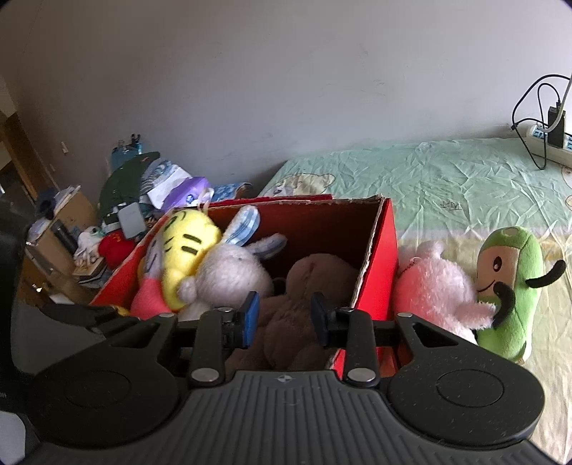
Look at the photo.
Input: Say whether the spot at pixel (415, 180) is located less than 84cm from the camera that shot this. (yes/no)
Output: Yes.
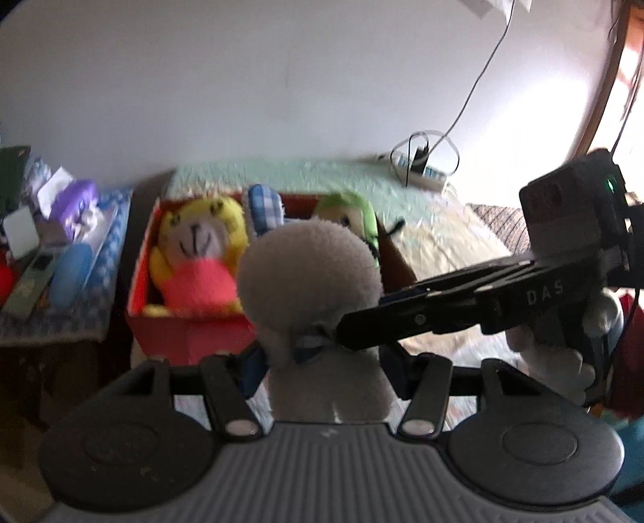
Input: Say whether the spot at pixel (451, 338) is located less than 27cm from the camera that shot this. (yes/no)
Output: No.
